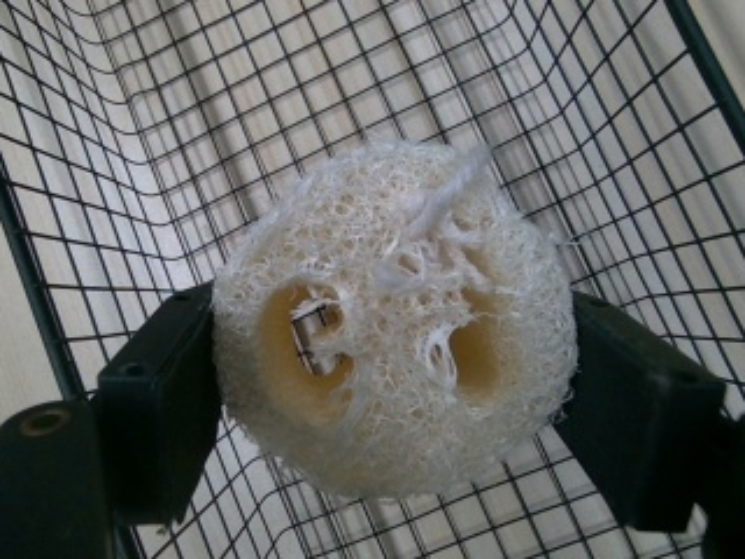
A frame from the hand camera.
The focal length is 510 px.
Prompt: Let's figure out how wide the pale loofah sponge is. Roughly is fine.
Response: 6 cm

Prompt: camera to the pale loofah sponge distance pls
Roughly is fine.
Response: 7 cm

